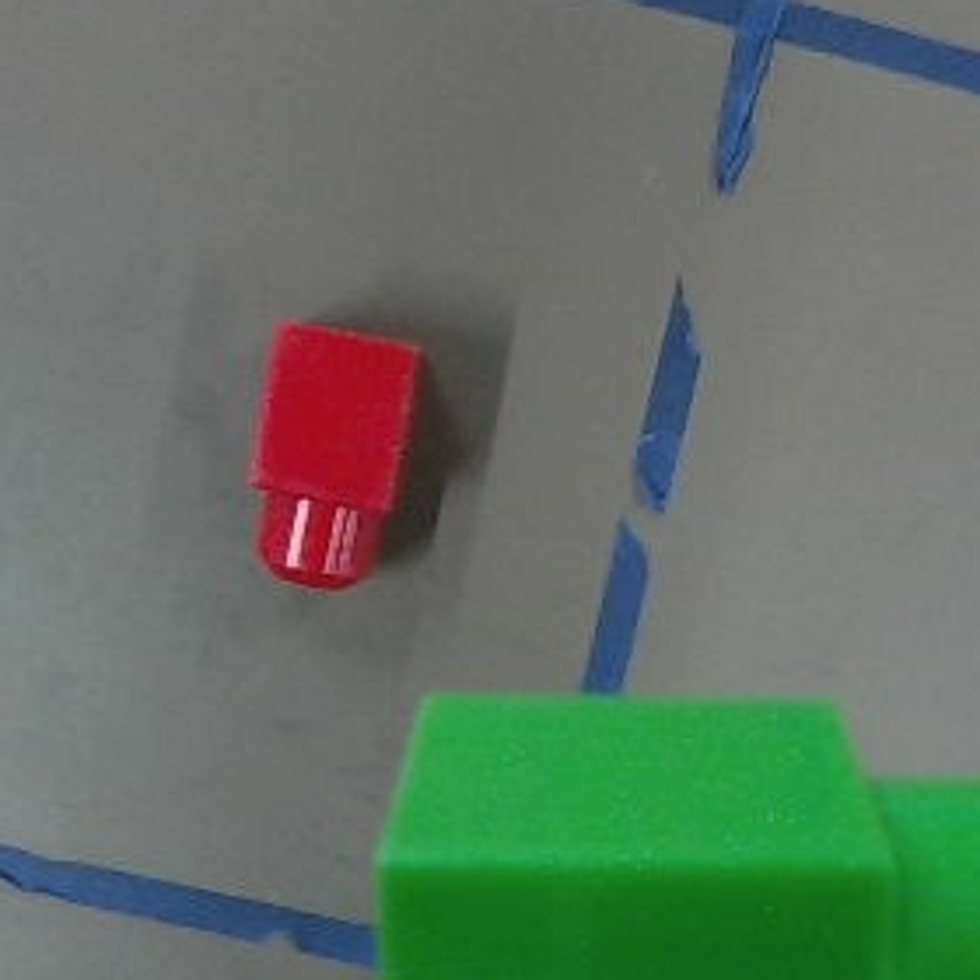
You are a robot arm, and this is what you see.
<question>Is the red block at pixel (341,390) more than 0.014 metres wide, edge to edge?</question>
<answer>yes</answer>
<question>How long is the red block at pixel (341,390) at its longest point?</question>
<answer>0.056 metres</answer>
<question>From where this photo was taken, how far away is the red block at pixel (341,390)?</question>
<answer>0.350 metres</answer>
